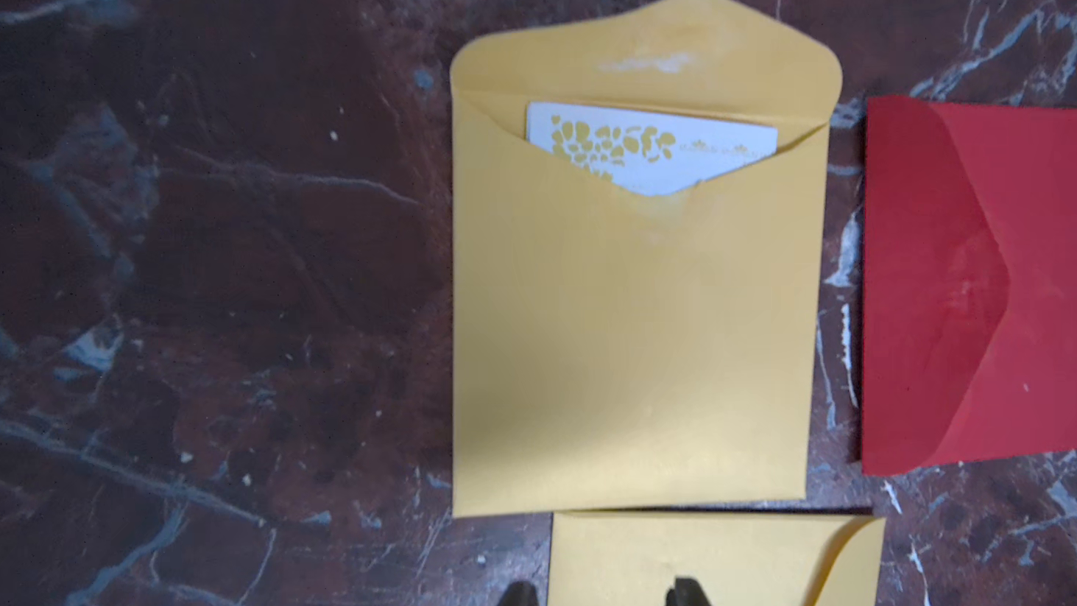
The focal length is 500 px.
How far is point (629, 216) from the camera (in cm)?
14.3
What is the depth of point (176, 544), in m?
0.131
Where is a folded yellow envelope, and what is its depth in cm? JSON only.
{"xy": [771, 585], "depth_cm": 16.1}
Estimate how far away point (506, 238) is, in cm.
13.8
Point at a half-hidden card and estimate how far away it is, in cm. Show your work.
Position in the image: (651, 149)
Endpoints: (528, 140), (748, 165)
Span in the image = sqrt((748 - 528)^2 + (165 - 140)^2) = 221 px
Physical span ≈ 6.4 cm
Distance = focal length * physical span / span in the image = 500 * 6.4 / 221 = 14.5 cm
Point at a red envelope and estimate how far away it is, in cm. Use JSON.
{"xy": [1001, 285], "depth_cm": 16.5}
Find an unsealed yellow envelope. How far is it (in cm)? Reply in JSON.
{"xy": [634, 315], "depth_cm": 14.6}
